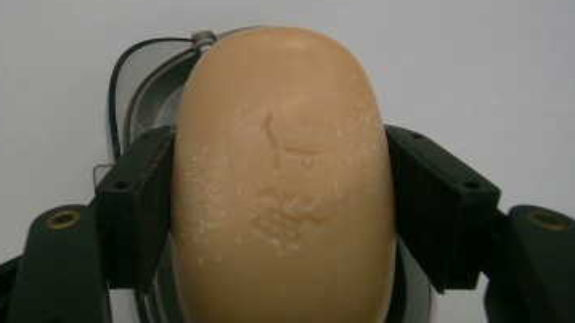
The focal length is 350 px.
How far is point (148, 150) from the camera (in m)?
0.084
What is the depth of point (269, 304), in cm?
7.1
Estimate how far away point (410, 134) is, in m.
0.092
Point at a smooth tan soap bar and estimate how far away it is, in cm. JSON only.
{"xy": [281, 203], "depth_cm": 7.4}
